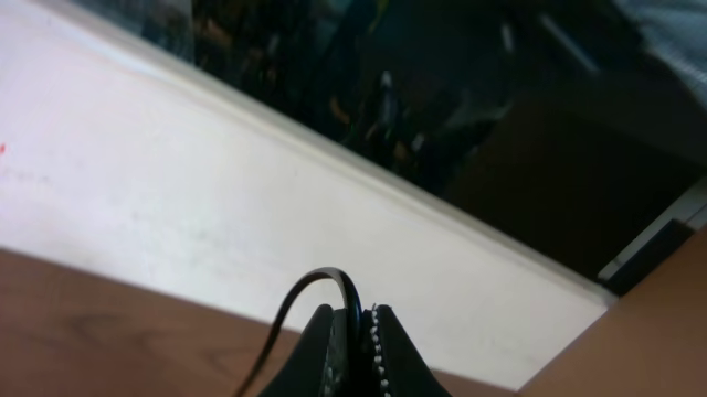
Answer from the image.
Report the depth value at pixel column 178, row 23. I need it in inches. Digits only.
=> 23.1
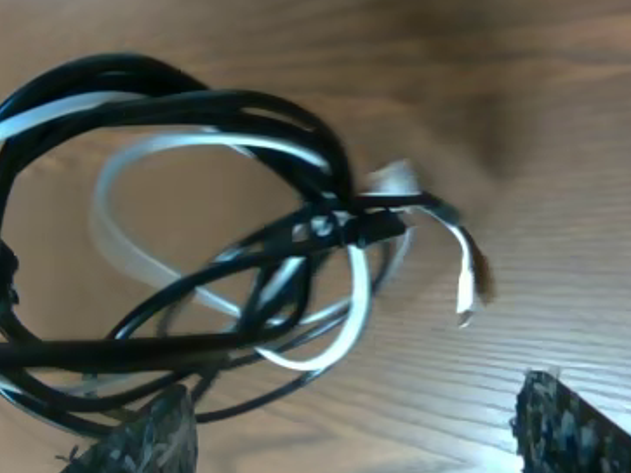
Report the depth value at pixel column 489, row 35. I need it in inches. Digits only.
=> 10.3
